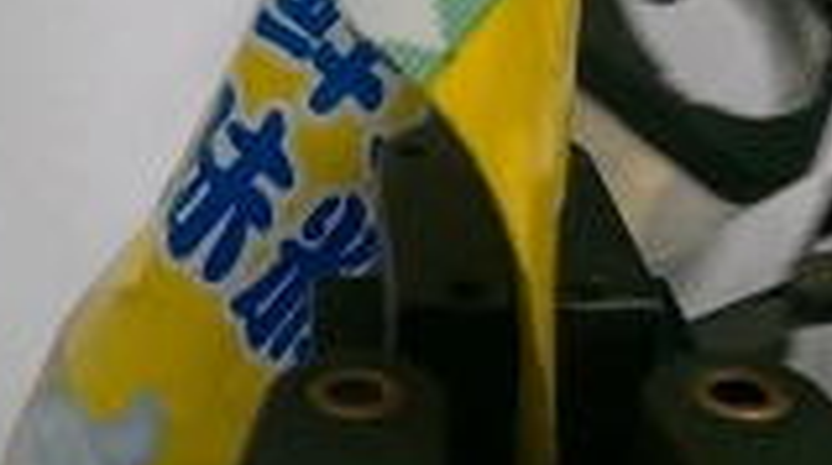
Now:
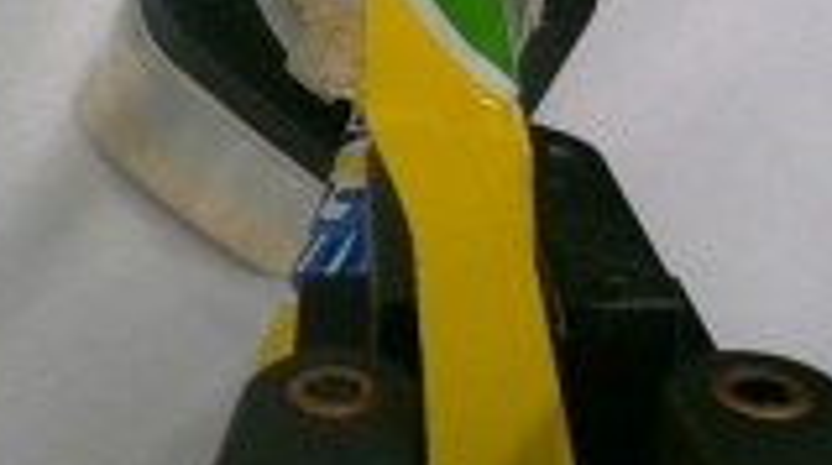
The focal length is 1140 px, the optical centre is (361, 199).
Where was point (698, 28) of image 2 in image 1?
out of view
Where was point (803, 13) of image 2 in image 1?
out of view
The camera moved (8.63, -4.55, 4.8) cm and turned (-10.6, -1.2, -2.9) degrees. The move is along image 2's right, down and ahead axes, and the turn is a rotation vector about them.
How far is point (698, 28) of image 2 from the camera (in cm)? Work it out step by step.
In image 1: out of view, so can't triangulate
Depth ≈ 34.0 cm
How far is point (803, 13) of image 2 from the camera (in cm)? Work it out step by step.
In image 1: out of view, so can't triangulate
Depth ≈ 35.8 cm
